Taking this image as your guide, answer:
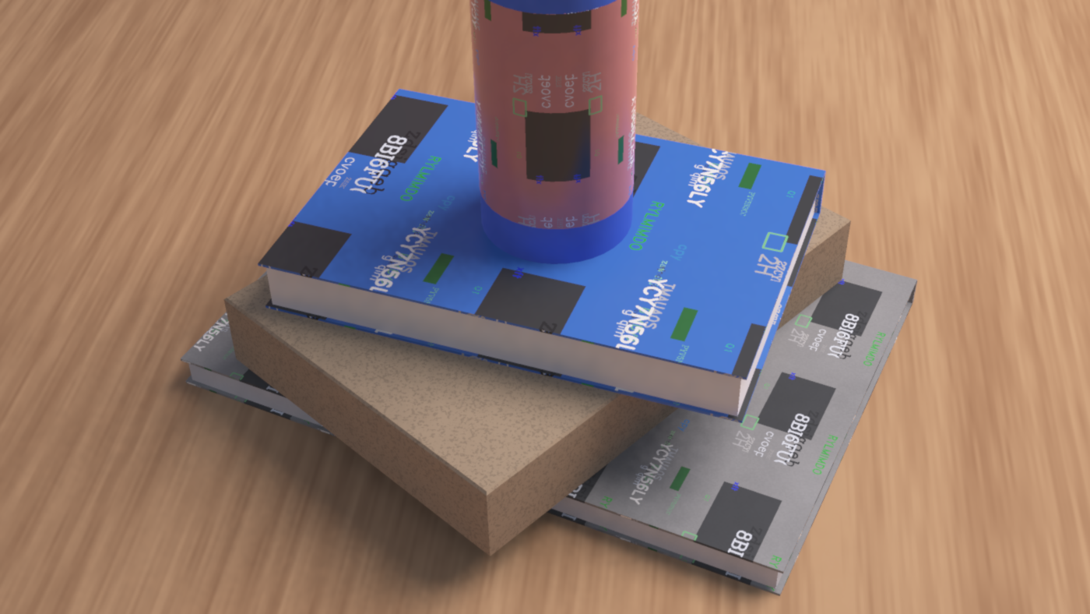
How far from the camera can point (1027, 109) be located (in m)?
0.679

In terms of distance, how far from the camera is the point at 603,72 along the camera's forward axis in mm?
456

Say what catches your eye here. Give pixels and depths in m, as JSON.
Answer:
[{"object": "book", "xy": [565, 321], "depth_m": 0.477}]

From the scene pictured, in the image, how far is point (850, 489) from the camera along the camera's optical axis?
504 millimetres

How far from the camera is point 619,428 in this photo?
491 millimetres

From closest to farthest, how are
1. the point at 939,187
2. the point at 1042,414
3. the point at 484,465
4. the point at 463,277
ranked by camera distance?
1. the point at 484,465
2. the point at 463,277
3. the point at 1042,414
4. the point at 939,187

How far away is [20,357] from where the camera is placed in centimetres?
56.1

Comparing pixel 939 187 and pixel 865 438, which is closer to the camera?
pixel 865 438

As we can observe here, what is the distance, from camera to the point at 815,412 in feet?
1.689

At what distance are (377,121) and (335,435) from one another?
0.427ft

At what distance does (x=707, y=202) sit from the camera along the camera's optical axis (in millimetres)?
525

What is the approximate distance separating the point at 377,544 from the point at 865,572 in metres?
0.160

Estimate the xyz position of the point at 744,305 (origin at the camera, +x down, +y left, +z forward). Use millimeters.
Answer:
(-1, -65, 482)

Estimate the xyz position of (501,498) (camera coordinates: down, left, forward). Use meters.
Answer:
(0.059, 0.014, 0.456)

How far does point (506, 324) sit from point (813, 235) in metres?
0.131

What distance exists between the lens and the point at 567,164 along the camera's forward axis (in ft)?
1.552

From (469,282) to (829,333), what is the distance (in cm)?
14.2

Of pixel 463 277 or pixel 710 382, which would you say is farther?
pixel 463 277
